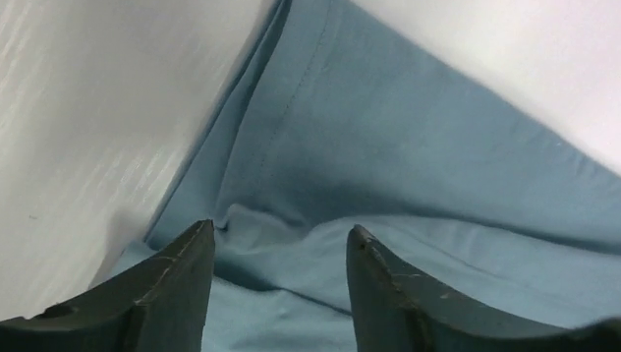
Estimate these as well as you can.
The surface at [329, 200] and the surface at [319, 30]: which one is nearer to the camera? Return JSON.
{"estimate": "surface at [319, 30]"}
distance camera the surface at [598, 335]
(in centimetres) Return JSON.
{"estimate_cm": 3.8}
distance from camera to the surface at [183, 124], in centimetres? Return JSON.
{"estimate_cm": 17.7}
How far does the camera sit from the surface at [366, 76], in centimetres? Return JSON.
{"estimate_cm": 19.9}
Given 8 cm, is the surface at [121, 239] nearer the camera than that? Return JSON.
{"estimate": false}
